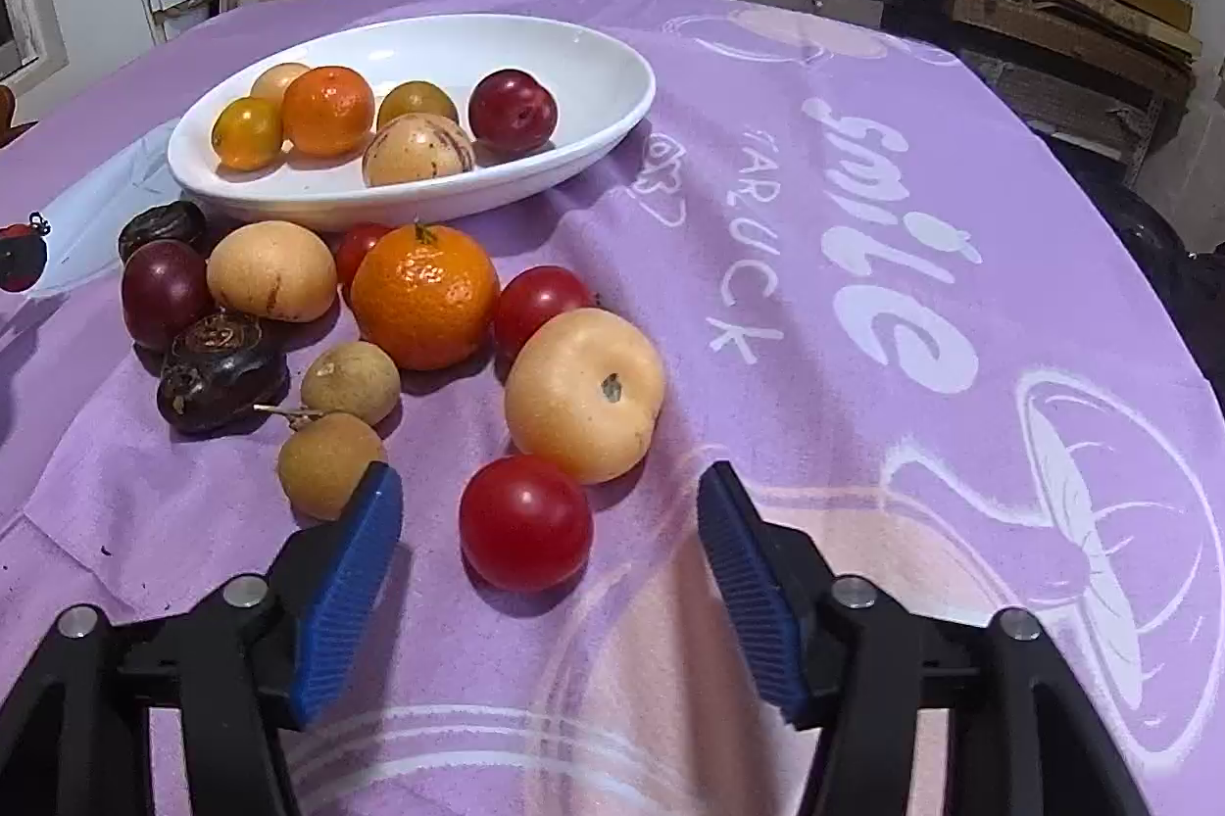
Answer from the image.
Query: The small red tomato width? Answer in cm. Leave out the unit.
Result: 3.0
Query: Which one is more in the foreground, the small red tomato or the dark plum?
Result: small red tomato
